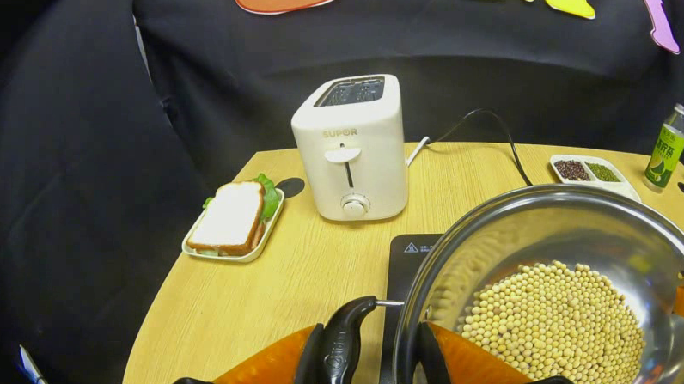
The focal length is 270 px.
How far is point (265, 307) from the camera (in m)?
0.266
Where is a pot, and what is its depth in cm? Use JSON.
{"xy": [567, 224], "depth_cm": 19.9}
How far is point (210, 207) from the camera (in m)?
0.333
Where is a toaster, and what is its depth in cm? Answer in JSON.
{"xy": [345, 121], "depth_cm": 25.8}
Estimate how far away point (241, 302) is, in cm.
27.1
